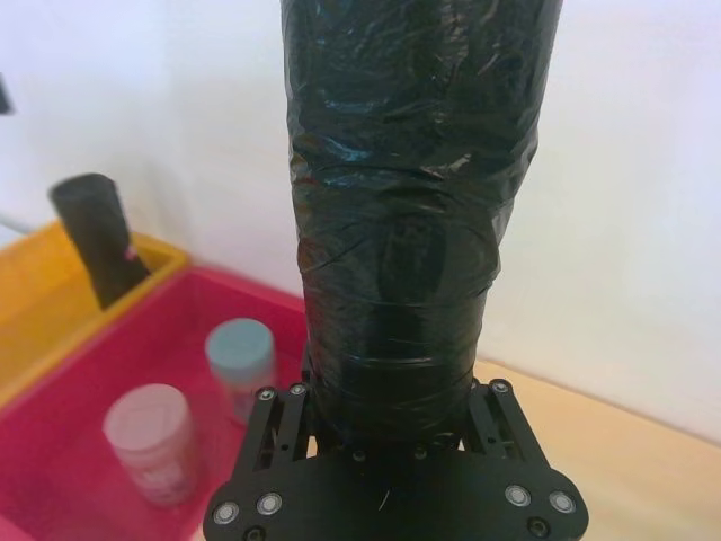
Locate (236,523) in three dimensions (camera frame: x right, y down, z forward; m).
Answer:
(-0.028, 0.056, 0.097)

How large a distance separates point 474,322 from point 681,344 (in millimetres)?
232

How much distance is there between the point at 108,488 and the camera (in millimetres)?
327

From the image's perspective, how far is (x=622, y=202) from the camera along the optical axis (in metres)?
0.240

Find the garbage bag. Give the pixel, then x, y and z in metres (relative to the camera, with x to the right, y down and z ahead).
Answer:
[411, 203], at (0.010, -0.013, 0.088)

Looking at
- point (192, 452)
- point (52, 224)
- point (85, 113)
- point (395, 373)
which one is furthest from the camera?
point (52, 224)

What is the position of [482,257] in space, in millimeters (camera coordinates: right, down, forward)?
(26, -3, 96)

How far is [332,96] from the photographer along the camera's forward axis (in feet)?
0.274

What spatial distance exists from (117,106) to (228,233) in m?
0.144

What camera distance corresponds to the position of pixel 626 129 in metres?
0.219

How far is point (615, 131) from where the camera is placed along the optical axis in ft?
0.728

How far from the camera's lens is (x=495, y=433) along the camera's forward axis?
0.427 feet

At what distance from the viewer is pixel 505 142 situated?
8.6 cm

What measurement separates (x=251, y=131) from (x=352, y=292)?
0.273 meters

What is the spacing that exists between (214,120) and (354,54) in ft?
0.986

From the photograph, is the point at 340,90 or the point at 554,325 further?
the point at 554,325

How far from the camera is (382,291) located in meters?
0.098
